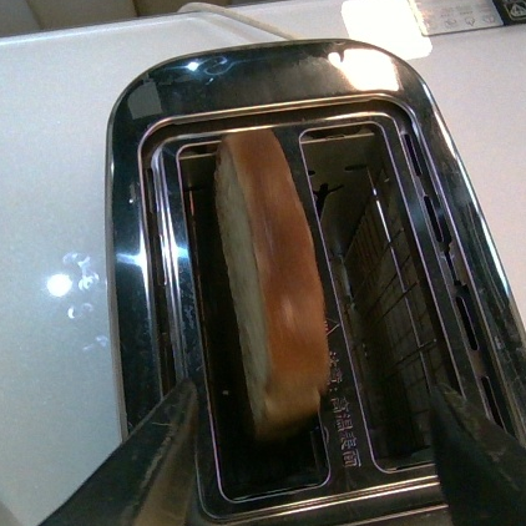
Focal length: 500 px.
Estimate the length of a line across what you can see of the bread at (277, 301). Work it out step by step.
True size ≈ 10.5 cm
Endpoints: (249, 131), (299, 425)
Size in the image = sqrt((299 - 249)^2 + (425 - 131)^2) = 298 px
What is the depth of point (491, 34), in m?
0.509
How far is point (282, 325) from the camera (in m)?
0.152
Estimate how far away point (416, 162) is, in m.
0.218
